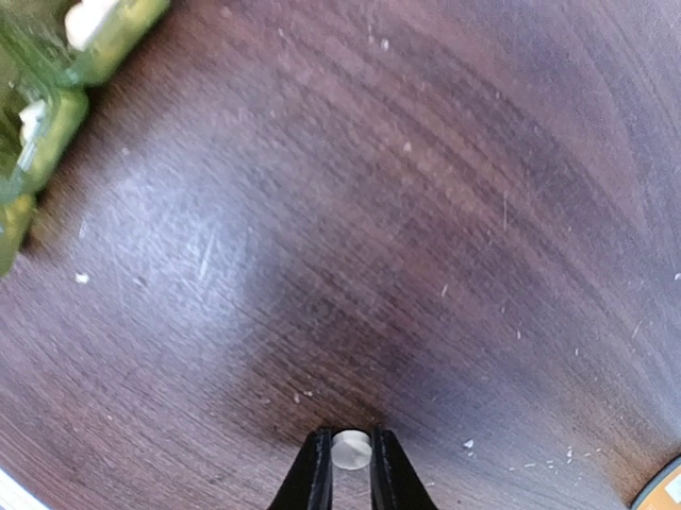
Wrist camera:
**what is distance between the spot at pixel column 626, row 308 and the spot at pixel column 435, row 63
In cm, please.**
9.1 centimeters

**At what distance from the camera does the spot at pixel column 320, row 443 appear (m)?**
0.084 meters

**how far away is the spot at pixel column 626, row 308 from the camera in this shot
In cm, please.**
8.8 centimeters

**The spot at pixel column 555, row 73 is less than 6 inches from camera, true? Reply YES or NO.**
YES

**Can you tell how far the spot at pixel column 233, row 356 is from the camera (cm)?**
8.5 centimeters

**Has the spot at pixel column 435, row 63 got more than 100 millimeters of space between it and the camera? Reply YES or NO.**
NO

